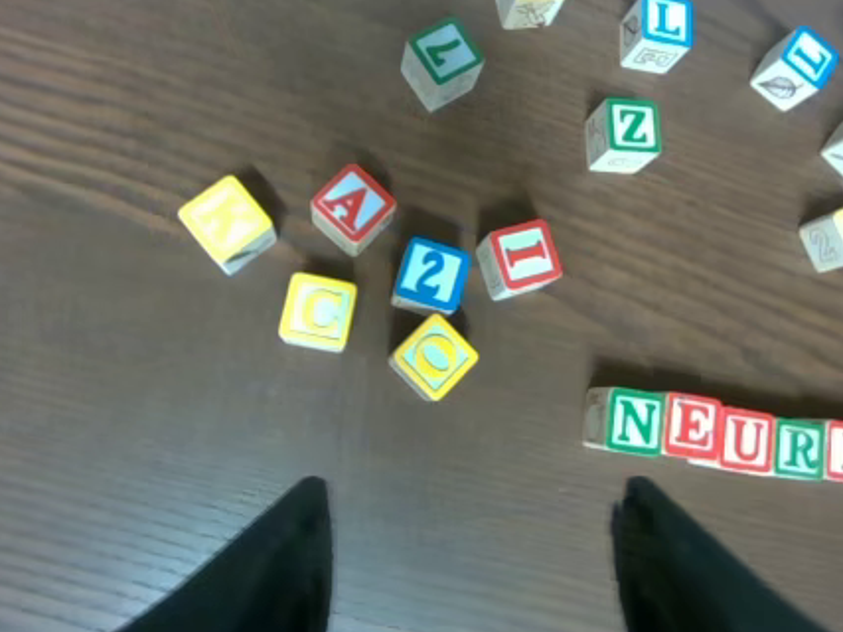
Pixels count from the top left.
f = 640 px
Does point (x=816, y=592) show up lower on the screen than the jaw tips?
Yep

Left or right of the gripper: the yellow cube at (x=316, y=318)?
left

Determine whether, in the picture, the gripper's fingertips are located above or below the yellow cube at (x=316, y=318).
Below

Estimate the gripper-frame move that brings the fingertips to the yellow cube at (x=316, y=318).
Left by 6.7 cm, then down by 6.7 cm, then forward by 18.1 cm

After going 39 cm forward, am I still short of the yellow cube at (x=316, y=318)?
Nope

